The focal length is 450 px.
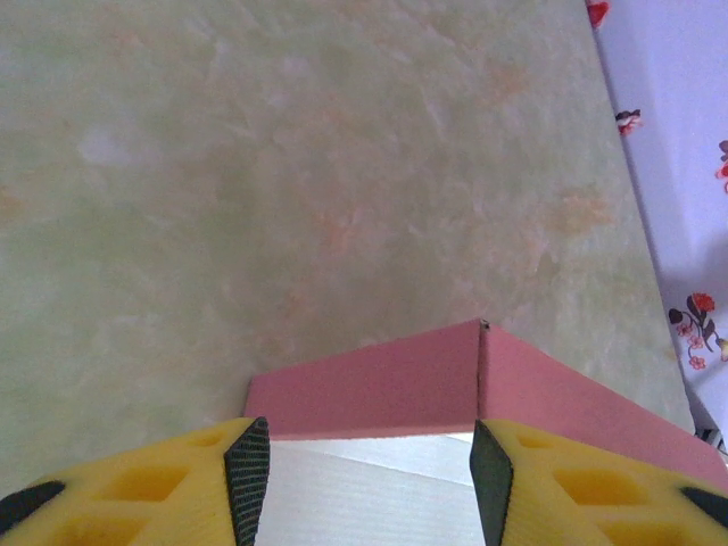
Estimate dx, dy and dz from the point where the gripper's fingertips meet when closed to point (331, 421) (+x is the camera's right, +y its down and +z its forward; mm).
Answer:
(-12, 20, 54)

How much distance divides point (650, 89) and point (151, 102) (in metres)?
0.712

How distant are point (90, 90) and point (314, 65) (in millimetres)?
128

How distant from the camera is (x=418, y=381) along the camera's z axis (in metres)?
0.127

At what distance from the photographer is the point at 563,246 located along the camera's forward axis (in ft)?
1.436

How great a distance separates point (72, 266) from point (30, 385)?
4.5 centimetres

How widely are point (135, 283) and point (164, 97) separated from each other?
0.088 m

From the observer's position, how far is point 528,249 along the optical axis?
39.3 cm

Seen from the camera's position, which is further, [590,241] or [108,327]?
[590,241]

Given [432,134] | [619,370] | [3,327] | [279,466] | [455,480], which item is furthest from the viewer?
[619,370]

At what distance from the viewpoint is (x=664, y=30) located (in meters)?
0.625

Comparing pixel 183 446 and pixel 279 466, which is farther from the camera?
pixel 279 466

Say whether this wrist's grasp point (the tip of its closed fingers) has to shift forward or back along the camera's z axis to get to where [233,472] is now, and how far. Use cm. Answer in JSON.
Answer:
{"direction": "back", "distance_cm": 2.3}

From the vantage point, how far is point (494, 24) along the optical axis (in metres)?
0.424

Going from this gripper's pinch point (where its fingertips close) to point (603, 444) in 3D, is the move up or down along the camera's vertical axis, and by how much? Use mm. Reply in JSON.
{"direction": "down", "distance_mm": 25}

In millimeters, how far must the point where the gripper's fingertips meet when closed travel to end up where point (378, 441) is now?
166

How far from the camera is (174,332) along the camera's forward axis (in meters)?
0.191

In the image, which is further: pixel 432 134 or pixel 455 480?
pixel 432 134

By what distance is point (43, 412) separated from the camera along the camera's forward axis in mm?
158

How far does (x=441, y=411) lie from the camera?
0.116 meters

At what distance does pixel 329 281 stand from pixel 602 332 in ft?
1.136

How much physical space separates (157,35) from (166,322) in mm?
134

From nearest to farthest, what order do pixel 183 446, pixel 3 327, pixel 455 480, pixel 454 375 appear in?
1. pixel 183 446
2. pixel 454 375
3. pixel 3 327
4. pixel 455 480

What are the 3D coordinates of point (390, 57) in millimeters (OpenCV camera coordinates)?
(19, -152, 315)

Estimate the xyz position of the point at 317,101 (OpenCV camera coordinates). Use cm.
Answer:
(-2.7, -10.1, 26.5)

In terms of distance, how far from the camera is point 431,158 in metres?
0.326

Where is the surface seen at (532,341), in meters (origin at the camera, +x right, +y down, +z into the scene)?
(0.141, 0.058, 0.373)
